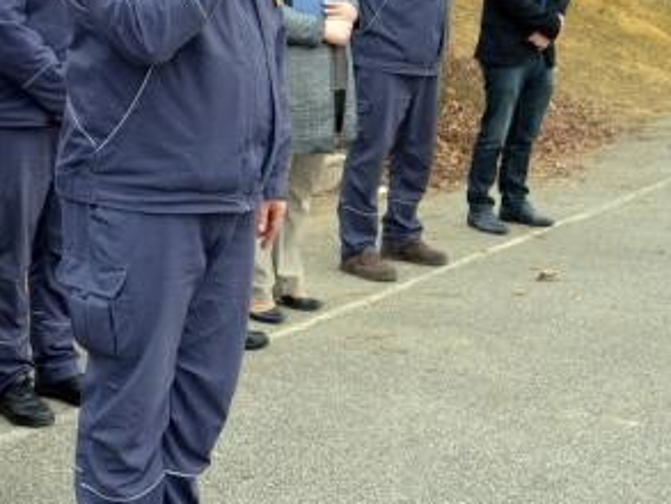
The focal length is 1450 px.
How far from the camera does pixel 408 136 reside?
7.31 m

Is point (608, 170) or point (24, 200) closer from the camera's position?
point (24, 200)

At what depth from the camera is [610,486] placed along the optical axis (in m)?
4.62

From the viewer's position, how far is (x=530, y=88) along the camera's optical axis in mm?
8159

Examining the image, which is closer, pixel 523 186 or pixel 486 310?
pixel 486 310

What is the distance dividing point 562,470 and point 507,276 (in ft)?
8.52

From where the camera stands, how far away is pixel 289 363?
5733mm

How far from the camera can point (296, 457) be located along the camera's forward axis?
4753 mm

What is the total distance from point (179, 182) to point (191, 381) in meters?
0.54

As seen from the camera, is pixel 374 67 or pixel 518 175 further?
pixel 518 175

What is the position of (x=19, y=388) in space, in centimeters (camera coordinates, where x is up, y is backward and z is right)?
(-48, -500, -110)

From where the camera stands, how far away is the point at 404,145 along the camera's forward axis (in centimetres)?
734

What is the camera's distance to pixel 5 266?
4.92 meters

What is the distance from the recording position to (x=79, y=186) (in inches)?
129

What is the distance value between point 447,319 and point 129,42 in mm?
3655

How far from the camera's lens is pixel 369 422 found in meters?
5.11

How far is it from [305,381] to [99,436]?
7.26 feet

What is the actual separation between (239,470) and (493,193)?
15.8ft

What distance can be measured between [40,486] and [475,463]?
1386 millimetres

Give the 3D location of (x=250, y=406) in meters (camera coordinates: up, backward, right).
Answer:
(-0.55, -5.20, -0.30)

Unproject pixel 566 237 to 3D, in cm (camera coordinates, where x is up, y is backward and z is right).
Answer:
(9, -816, 126)

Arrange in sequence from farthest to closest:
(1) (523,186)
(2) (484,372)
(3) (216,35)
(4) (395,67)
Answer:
(1) (523,186) → (4) (395,67) → (2) (484,372) → (3) (216,35)

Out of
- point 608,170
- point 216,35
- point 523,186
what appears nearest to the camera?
point 216,35
